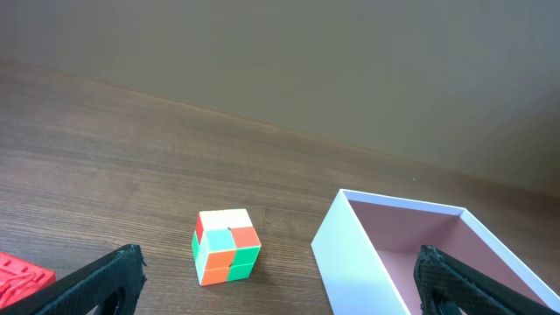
The red block toy is the target. How far do I shift sideways and vertically to align? Answer in a sentence. Answer: The planar move that aligns the end effector with the red block toy is 14.7 cm left and 6.1 cm down.
Which way should I jog the tool to line it up with the colour cube at x=226, y=243, left or right? Answer in a sentence. Answer: To line up with the colour cube at x=226, y=243, the gripper must shift left.
The colour cube at x=226, y=243 — depth? Answer in a sentence. Answer: The range from the camera to the colour cube at x=226, y=243 is 25.2 cm.
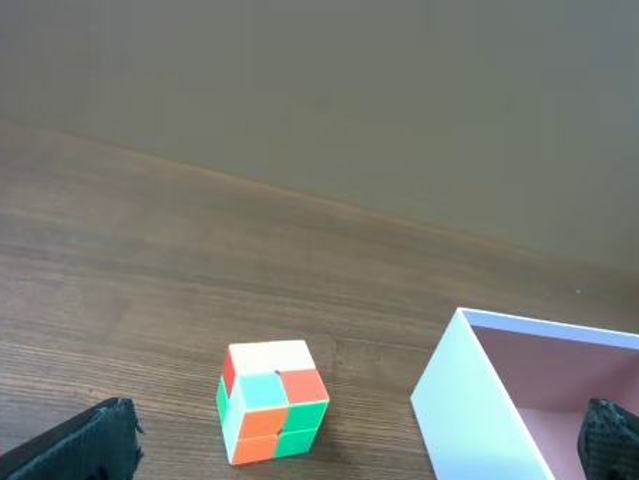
Which way should I jog the tool to line it up with the colour cube at x=272, y=396, left or right? Answer in a sentence. Answer: To line up with the colour cube at x=272, y=396, the gripper must shift left.
The colour cube at x=272, y=396 — depth? Answer in a sentence. Answer: The range from the camera to the colour cube at x=272, y=396 is 25.2 cm.
